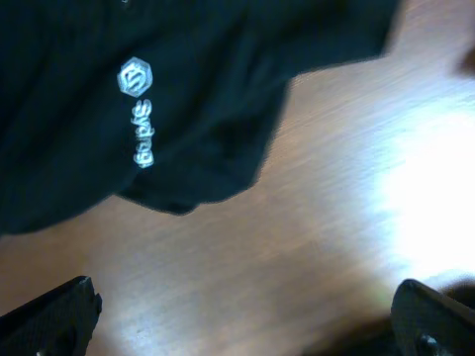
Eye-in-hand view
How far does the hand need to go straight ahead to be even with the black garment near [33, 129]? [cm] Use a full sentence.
In the pointing direction, the distance still to close between the jaws and the black garment near [33, 129] is 18.0 centimetres.

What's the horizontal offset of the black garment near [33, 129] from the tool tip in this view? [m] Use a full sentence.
The arm's lateral step to align the jaws with the black garment near [33, 129] is 0.174 metres left.

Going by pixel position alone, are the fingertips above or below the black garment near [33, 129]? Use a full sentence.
In the photo, the fingertips are below the black garment near [33, 129].

